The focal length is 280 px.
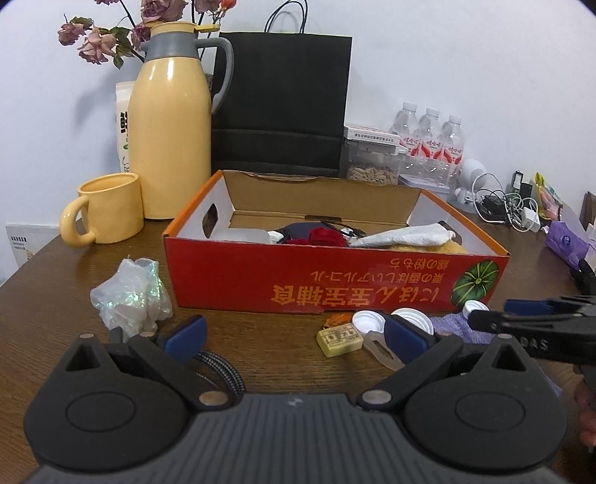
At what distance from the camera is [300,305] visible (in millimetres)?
232

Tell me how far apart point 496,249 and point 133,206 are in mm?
451

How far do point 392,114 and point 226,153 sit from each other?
38.4 centimetres

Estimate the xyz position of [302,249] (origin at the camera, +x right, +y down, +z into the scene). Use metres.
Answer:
(0.005, 0.001, 0.203)

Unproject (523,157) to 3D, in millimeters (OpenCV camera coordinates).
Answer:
(680, -272, 592)

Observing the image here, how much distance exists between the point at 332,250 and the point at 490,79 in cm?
72.2

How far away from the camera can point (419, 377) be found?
0.067m

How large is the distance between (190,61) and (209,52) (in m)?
0.208

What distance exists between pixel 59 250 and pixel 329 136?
0.489 meters

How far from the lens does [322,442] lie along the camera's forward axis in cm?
4.5

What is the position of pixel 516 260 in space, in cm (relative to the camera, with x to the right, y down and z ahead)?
(39.2, 2.2, 38.1)

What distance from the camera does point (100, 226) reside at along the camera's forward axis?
0.302 m

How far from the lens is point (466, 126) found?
1.857ft

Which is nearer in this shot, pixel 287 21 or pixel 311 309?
pixel 311 309

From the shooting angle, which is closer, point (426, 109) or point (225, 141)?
point (225, 141)

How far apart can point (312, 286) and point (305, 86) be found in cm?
39.1

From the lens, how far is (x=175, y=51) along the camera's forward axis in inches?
11.86

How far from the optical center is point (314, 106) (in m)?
0.458

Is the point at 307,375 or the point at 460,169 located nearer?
the point at 307,375

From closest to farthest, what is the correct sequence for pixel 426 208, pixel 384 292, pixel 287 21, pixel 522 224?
pixel 384 292 < pixel 426 208 < pixel 287 21 < pixel 522 224

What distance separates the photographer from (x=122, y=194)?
0.306 meters

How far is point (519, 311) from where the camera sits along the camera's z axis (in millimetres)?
194

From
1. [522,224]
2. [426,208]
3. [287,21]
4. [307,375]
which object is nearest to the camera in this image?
[307,375]
